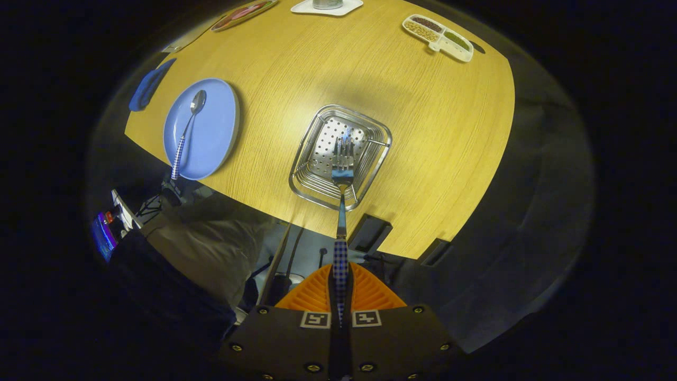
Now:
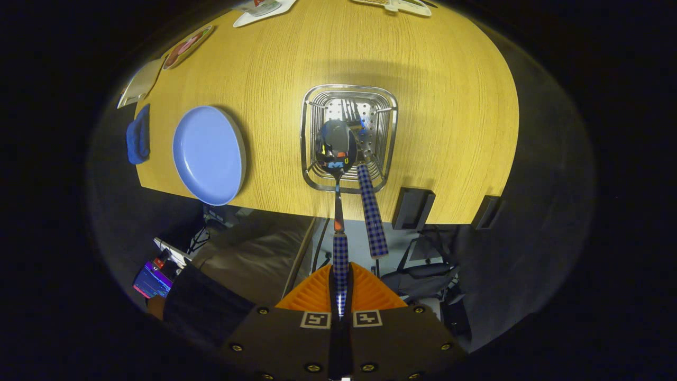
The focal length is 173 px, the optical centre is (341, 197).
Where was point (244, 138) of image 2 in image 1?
[241, 123]
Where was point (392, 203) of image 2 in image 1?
[352, 225]
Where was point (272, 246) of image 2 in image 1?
[223, 232]
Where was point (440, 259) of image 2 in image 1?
hidden
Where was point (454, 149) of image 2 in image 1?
[422, 191]
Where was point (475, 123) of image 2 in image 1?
[450, 173]
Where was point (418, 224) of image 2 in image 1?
[370, 249]
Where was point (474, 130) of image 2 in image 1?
[447, 179]
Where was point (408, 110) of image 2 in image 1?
[395, 148]
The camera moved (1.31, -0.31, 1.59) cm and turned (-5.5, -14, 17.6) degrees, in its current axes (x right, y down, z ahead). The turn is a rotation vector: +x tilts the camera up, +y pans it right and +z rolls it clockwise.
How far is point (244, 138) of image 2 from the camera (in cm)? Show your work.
Match in image 1: (241, 123)
Lens distortion: too large to triangulate
Estimated depth ~ 23.8 cm
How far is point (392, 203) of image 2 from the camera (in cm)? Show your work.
Match in image 1: (352, 225)
Lens distortion: small
Corrected for the turn = (352, 225) rotated by (5.5, 14, -17.6) degrees = (401, 198)
Parallax in x = 401 - 392 = 9 px, too small to triangulate
Estimated depth ~ 28.5 cm
